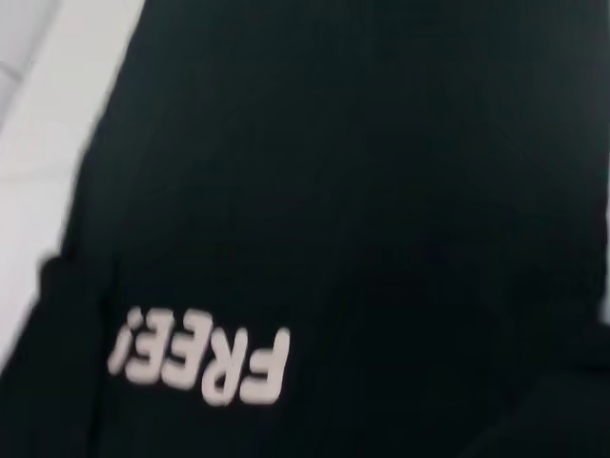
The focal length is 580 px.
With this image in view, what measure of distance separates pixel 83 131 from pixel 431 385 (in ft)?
1.693

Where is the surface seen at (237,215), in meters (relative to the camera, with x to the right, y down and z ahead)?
(-0.057, -0.013, 0.453)

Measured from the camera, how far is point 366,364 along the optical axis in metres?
0.339

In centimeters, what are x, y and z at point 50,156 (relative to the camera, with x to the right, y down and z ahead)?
(-30.3, -8.8, 67.9)

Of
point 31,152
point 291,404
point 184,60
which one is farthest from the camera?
point 31,152

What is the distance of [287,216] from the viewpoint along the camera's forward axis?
16.67 inches

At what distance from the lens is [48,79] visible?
779mm

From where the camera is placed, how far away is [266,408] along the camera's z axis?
0.364 m

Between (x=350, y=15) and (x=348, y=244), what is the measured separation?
0.207 m

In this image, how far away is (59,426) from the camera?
18.04 inches

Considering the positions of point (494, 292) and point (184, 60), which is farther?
point (184, 60)

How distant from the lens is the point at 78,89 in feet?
2.346

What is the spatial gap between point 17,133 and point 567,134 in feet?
2.238

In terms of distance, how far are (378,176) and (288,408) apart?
0.162 metres

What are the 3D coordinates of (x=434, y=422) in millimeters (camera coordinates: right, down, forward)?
(65, 100, 304)

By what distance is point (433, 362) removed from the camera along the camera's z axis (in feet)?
1.042

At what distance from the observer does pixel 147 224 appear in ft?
1.681

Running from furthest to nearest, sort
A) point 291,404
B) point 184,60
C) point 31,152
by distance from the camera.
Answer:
1. point 31,152
2. point 184,60
3. point 291,404

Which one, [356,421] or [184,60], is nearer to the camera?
[356,421]

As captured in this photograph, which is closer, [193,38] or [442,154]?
[442,154]

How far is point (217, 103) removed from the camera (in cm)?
52.9

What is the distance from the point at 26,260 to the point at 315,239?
14.29 inches

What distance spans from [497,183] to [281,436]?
19.8 cm
